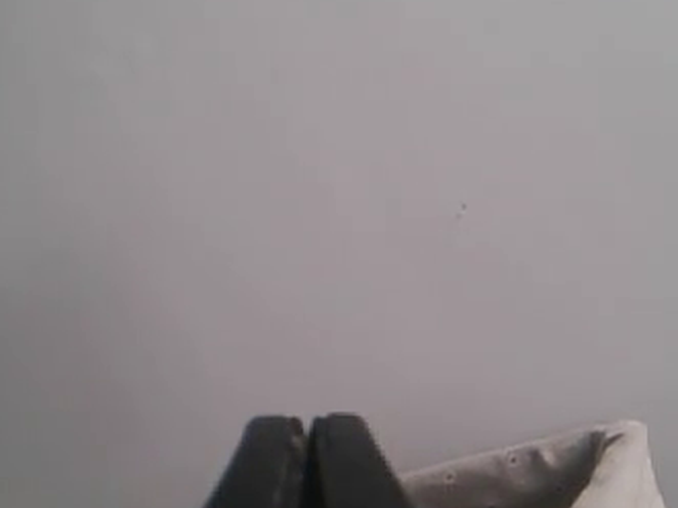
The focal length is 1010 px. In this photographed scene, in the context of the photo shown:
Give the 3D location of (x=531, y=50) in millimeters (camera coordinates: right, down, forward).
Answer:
(140, -149, 737)

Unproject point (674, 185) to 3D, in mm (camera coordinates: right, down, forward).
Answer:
(236, -49, 721)

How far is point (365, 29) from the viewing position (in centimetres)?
76.5

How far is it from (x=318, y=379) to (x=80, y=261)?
223 millimetres

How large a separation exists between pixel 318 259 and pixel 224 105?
5.67 inches

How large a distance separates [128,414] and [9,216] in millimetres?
196

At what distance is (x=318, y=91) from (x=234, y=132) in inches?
2.98

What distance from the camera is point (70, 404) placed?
848 mm

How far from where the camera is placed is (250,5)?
784 millimetres

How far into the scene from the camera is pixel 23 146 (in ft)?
2.751

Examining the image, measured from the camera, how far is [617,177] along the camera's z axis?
731 mm

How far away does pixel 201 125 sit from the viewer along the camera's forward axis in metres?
0.802

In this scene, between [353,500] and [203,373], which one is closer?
[353,500]

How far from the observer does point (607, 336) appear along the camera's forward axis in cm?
74.2

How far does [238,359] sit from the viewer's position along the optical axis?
2.665 ft

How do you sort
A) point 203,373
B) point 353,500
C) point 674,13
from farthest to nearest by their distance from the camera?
point 203,373
point 674,13
point 353,500

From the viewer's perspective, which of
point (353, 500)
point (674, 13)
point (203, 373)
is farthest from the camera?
point (203, 373)

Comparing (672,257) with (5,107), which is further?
(5,107)

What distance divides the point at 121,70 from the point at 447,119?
269 mm

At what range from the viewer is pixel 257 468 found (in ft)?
0.336

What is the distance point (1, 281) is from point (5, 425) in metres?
0.123

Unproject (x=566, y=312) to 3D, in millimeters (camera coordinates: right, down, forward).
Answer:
(166, 42, 748)
